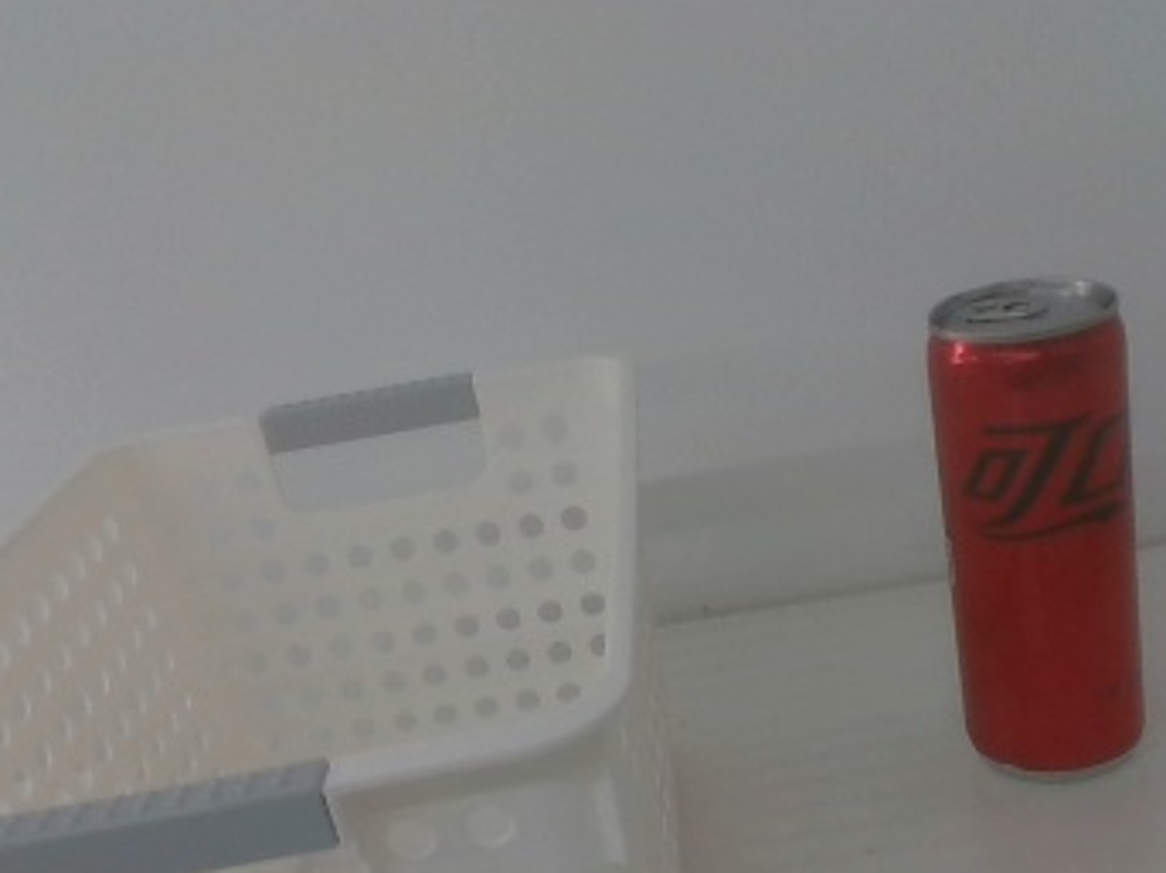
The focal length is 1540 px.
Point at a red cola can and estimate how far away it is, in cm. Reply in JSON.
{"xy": [1028, 388], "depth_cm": 43.4}
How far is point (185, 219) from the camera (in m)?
0.58
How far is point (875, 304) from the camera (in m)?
0.61
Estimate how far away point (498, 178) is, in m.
0.58
